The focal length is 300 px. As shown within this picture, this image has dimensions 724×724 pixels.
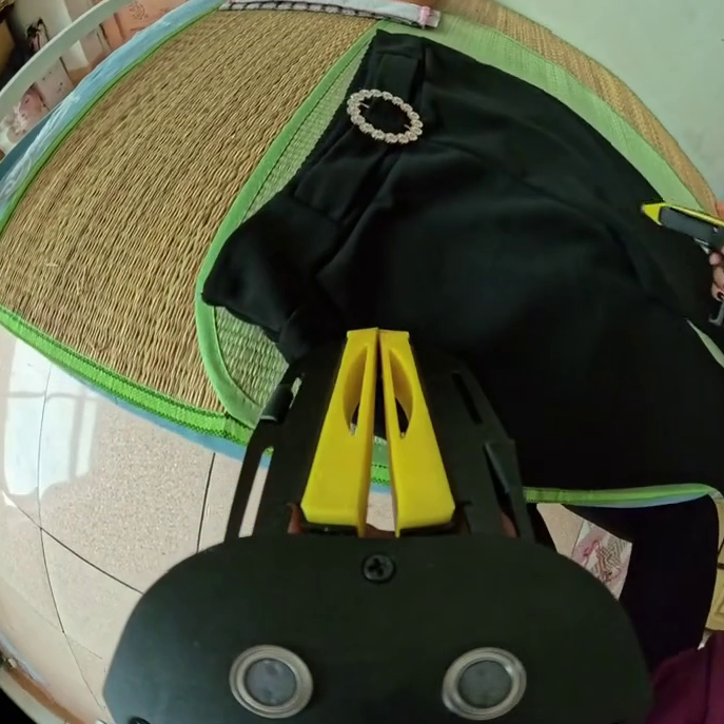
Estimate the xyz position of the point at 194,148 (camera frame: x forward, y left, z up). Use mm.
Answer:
(257, 201, 245)

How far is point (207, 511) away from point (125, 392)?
2.944 feet

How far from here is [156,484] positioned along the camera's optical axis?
0.867m

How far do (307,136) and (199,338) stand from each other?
0.843 feet

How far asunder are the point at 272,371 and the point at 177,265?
0.143 meters

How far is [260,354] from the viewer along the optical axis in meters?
0.248

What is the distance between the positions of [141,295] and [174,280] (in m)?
0.037

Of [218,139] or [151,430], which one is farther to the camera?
[151,430]

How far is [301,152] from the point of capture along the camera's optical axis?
0.907ft

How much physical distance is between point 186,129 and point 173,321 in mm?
252

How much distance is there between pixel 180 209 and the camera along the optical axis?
0.249 m

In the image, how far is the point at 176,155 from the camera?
9.91 inches

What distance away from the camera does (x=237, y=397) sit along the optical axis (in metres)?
0.238

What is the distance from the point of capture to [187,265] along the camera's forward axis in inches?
9.74

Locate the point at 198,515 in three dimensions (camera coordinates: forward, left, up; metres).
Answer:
(0.887, 0.584, -0.551)

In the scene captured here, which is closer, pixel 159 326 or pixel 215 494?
pixel 159 326

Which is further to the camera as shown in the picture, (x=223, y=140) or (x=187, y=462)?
(x=187, y=462)

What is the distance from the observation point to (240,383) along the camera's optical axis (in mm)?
241

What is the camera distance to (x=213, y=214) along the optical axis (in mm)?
256

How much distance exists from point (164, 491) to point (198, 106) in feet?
3.654

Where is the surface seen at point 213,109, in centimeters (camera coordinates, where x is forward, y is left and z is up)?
(26.5, 19.8, 31.9)
